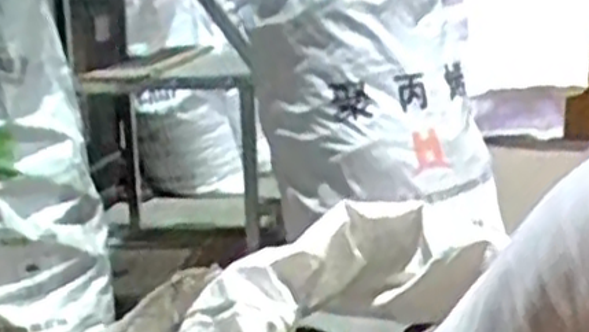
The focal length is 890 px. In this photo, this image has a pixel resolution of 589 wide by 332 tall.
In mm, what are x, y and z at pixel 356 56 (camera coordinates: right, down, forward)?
(107, -189, 1553)

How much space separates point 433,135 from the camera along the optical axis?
156.9 cm

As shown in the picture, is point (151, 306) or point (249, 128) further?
point (249, 128)

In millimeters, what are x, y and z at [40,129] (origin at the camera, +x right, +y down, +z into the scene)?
(-498, -71, 1740)

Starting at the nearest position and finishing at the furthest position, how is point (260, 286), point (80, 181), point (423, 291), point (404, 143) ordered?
1. point (260, 286)
2. point (423, 291)
3. point (404, 143)
4. point (80, 181)

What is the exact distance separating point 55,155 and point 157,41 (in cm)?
98.4

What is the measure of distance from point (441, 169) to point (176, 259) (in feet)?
3.867

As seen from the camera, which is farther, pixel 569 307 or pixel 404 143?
pixel 404 143

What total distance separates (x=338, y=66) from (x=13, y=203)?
0.658 m

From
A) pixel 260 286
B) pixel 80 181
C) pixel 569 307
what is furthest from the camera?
pixel 80 181

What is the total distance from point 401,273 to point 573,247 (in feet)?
1.937

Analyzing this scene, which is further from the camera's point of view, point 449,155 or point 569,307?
point 449,155

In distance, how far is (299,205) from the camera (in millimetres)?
1569

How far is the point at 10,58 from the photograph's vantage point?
1679 millimetres

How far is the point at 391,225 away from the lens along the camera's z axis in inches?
32.92

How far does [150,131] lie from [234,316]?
7.509 ft

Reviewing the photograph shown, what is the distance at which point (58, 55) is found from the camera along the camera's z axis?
174.8 cm

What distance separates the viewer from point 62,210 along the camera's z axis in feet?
5.647

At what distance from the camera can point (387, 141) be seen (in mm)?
1554

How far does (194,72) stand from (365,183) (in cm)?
68.2

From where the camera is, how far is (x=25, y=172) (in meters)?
1.671

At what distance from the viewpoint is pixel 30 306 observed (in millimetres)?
1666

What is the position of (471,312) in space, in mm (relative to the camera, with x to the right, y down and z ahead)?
(57, 47, 291)
